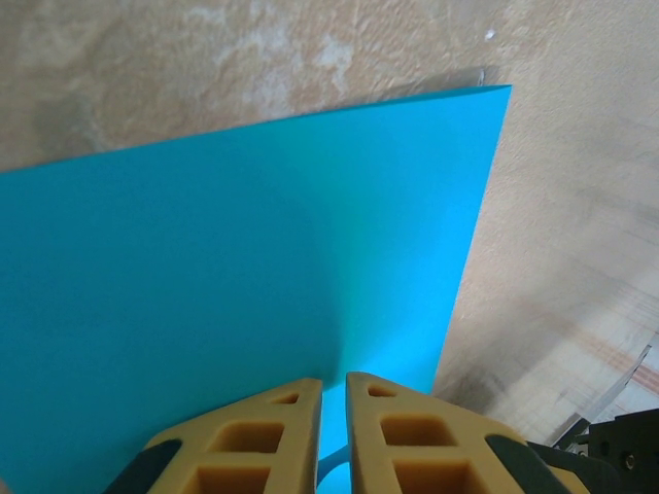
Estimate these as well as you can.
Question: Report the depth value at the paper at 238,237. No need to be exact.
Answer: 6 cm.

Question: Report the depth value at the spot at 90,368. No need to be exact.
Answer: 6 cm.

Question: Report the depth value at the spot at 102,321. No need to be exact.
Answer: 5 cm.

